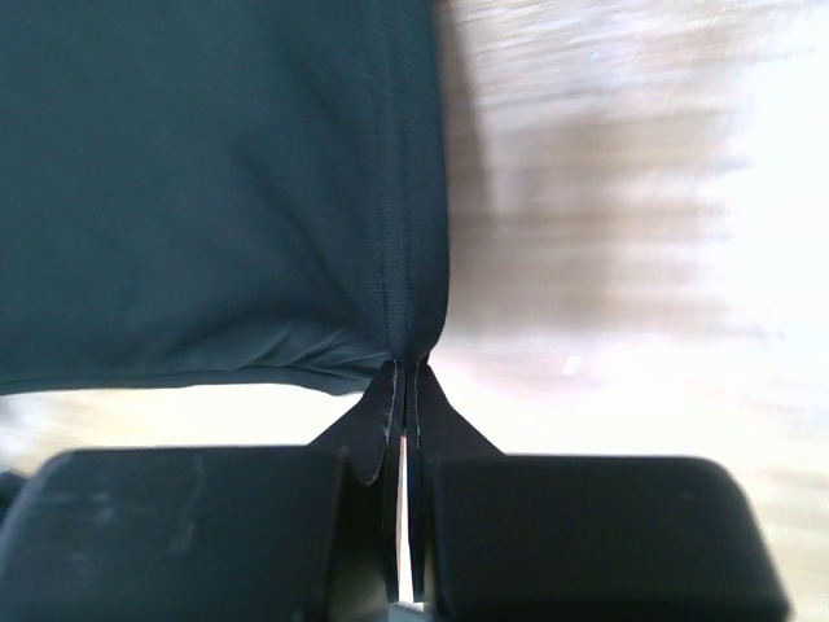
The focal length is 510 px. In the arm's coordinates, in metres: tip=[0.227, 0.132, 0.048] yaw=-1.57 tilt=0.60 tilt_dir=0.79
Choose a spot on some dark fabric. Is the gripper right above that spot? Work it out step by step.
Dark fabric: pixel (223, 188)
Where the gripper would land: (445, 329)
Offset right in the image ≈ -0.097 m
Offset up in the image ≈ 0.037 m
Image right, in the arm's axes = (cos(yaw), sin(yaw)) = (cos(-1.57), sin(-1.57)) = (0.001, -1.000)
Image up, in the arm's axes = (-sin(yaw), cos(yaw)) = (1.000, 0.001)
Move = offset right · image right + offset up · image up = -0.097 · (0.001, -1.000) + 0.037 · (1.000, 0.001) = (0.037, 0.097) m
Target = tip + move = (0.227, 0.132) + (0.037, 0.097) = (0.264, 0.229) m
Distance to move = √(0.037² + 0.097²) = 0.104 m
Lined up (within 0.02 m)? 0.104 ≥ 0.02, so no
